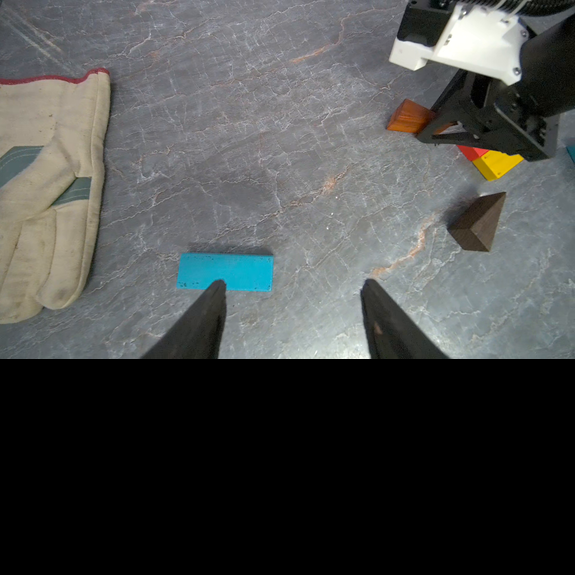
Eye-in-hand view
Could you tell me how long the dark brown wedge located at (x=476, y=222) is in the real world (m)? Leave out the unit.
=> 0.062
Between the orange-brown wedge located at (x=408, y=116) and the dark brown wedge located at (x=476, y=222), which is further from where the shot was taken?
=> orange-brown wedge
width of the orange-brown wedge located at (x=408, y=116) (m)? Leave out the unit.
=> 0.038
